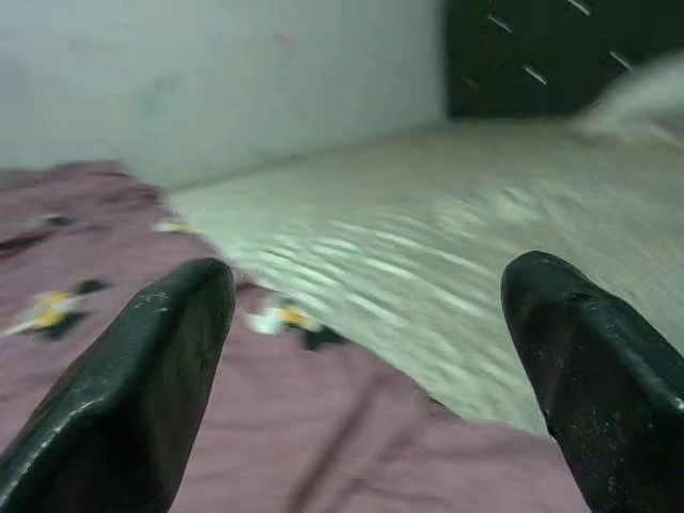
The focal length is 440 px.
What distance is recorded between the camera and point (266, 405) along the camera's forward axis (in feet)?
1.021

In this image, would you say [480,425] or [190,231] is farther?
[190,231]

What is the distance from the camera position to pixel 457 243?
1.966 ft

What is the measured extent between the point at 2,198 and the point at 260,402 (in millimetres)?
944

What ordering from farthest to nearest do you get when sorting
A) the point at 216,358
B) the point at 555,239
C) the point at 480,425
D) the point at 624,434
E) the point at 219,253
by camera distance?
the point at 219,253
the point at 555,239
the point at 480,425
the point at 216,358
the point at 624,434

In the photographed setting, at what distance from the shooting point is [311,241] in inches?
27.34

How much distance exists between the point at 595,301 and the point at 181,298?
7.0cm

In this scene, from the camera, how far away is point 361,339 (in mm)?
421

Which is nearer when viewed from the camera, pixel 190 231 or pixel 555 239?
pixel 555 239

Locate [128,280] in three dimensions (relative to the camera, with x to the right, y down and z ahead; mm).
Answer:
(-300, 34, 599)

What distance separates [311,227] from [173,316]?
2.272 ft

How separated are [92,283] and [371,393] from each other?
48.0 centimetres

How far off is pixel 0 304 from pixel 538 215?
77.1 cm

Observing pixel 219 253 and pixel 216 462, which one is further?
pixel 219 253

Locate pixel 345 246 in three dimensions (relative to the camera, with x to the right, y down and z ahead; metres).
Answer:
(0.001, -0.015, 0.647)

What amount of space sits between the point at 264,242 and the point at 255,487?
51.5cm

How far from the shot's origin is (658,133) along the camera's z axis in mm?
958

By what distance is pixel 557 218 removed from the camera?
62.7cm

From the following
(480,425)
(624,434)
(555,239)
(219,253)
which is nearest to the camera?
(624,434)

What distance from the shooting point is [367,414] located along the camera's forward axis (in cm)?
28.0

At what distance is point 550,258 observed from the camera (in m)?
0.094

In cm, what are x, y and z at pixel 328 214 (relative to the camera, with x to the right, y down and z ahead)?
(-3.1, -7.8, 81.1)

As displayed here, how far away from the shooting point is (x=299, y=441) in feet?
0.875
